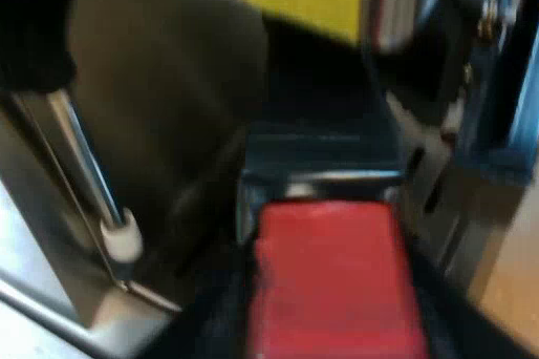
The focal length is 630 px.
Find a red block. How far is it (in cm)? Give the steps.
Location: (333, 323)
Edges: (257, 294), (413, 294)
Size in the image = 413 - 257 = 156 px
Physical size ≈ 2.1 cm
Depth = focal length * physical size / size in the image = 630 * 2.1 / 156 = 8.5 cm
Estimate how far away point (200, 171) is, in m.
0.29
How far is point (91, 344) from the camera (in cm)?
24.6
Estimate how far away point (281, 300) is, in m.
0.09
